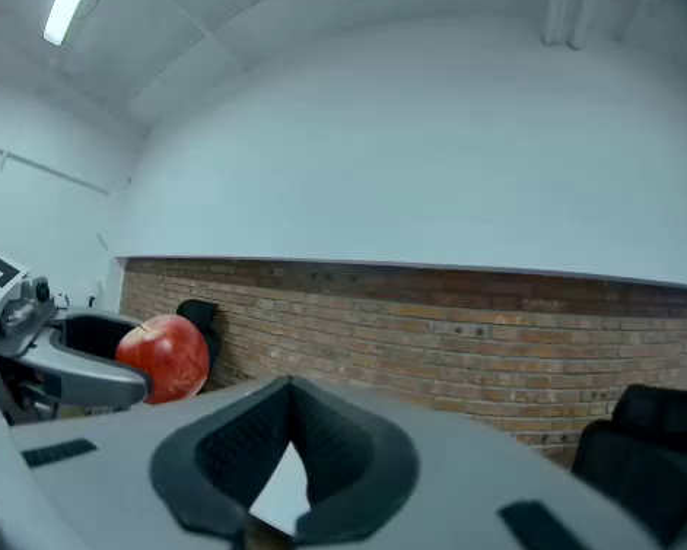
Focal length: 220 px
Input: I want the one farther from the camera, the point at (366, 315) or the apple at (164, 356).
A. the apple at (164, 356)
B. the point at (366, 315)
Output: B
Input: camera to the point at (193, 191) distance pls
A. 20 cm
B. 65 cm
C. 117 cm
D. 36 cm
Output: C
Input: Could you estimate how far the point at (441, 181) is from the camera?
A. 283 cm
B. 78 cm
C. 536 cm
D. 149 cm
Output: B
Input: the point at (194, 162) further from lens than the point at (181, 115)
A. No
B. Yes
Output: A
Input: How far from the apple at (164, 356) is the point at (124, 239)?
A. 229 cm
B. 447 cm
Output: A
